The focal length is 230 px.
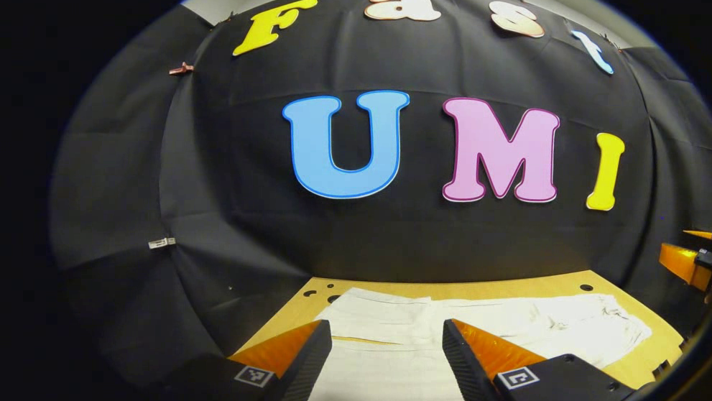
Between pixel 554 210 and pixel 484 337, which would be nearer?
pixel 484 337

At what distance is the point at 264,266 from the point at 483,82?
2.905ft

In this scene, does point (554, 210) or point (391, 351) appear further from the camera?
point (554, 210)

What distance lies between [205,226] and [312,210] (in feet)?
1.262

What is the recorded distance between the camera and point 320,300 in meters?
0.599

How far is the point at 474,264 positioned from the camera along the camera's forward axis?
1.818 ft

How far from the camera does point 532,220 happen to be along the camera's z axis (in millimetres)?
470

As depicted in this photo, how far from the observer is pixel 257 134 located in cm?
57.9

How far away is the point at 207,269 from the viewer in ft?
2.046

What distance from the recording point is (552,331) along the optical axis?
0.264 m

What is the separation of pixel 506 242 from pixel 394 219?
1.048 feet

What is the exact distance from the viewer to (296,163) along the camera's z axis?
56.7 cm

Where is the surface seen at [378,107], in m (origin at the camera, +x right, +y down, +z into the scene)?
(0.046, -0.249, 0.498)

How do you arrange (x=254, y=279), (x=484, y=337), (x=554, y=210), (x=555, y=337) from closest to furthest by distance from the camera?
(x=484, y=337), (x=555, y=337), (x=554, y=210), (x=254, y=279)

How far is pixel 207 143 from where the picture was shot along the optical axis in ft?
2.017

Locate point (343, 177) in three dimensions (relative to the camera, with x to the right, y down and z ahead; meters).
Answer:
(-0.030, -0.064, 0.549)

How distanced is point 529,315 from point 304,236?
64.6cm

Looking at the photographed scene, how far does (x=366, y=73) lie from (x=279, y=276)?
738 millimetres

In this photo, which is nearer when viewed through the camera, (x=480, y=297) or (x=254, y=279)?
(x=480, y=297)

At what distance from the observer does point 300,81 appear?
52.1cm

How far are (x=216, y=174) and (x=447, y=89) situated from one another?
2.318 feet

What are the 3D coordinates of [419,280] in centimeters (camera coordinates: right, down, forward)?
(18.2, 26.7, 61.8)

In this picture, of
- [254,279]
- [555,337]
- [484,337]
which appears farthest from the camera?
[254,279]
